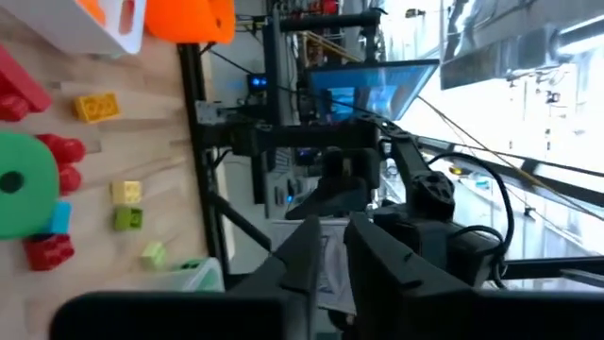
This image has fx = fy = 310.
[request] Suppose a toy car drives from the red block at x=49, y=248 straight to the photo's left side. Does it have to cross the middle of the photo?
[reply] no
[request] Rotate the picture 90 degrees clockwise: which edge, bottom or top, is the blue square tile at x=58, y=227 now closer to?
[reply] top
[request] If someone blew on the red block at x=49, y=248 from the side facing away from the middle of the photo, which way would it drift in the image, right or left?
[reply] right
